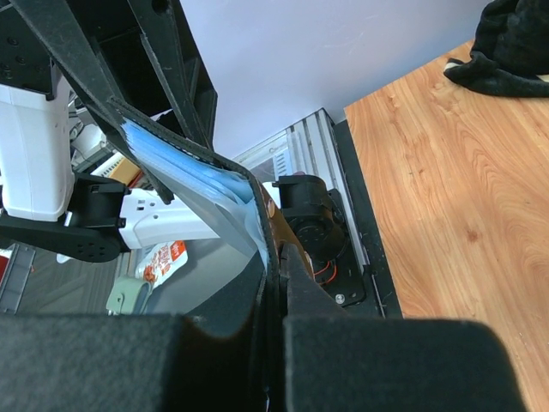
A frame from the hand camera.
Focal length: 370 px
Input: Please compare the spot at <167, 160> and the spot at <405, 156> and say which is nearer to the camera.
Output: the spot at <167, 160>
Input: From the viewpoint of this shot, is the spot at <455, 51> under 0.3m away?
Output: nope
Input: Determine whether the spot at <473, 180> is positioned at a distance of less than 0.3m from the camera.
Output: nope
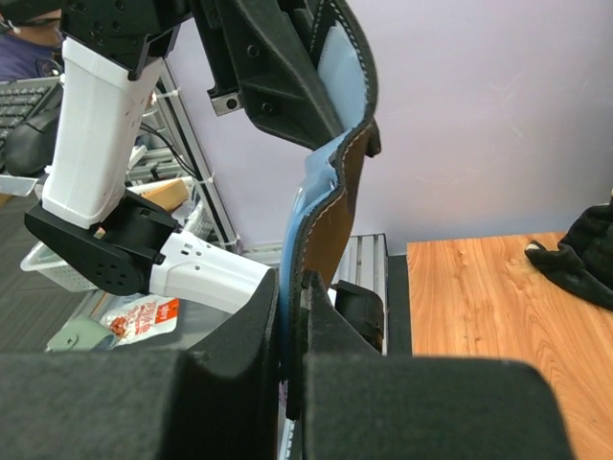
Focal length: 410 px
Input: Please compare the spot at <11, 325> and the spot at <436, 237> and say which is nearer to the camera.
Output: the spot at <436, 237>
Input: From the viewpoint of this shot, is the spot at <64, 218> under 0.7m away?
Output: yep
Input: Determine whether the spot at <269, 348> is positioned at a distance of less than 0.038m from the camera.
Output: nope
